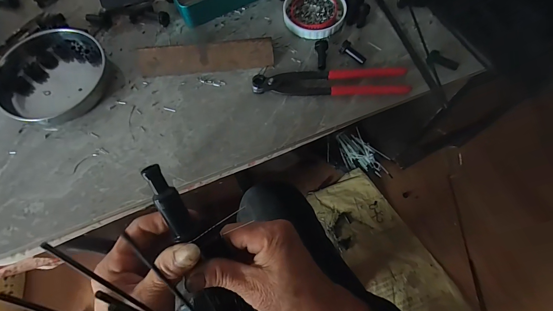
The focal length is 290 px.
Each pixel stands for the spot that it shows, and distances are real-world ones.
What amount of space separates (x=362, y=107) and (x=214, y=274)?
0.267 m

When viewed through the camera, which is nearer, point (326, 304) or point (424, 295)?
point (326, 304)

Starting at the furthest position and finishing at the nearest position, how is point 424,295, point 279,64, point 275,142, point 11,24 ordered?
point 424,295
point 11,24
point 279,64
point 275,142

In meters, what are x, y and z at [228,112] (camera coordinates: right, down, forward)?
(-0.063, -0.056, 0.381)

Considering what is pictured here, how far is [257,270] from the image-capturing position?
0.751 feet

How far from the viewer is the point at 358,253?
41.90 inches

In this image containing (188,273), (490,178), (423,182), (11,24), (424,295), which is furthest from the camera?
(490,178)

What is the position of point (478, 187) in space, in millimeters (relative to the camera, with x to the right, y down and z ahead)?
(900, 145, 1305)

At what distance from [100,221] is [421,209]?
3.622 ft

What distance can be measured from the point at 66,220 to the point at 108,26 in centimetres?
29.8

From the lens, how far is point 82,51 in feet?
1.367

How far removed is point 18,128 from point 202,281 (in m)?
0.351

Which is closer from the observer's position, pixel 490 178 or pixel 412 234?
pixel 412 234

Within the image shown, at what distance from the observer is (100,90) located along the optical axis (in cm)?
39.7

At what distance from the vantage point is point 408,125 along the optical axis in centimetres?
102.9

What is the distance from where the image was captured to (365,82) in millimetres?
388

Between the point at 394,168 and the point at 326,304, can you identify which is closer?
the point at 326,304

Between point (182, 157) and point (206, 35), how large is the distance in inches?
7.76

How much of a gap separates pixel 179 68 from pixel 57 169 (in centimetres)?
19.7

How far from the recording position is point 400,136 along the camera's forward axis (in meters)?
1.078

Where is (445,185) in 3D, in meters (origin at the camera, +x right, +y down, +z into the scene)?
(0.666, 0.118, 1.153)

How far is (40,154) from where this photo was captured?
0.370m

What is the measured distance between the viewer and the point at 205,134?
1.207ft
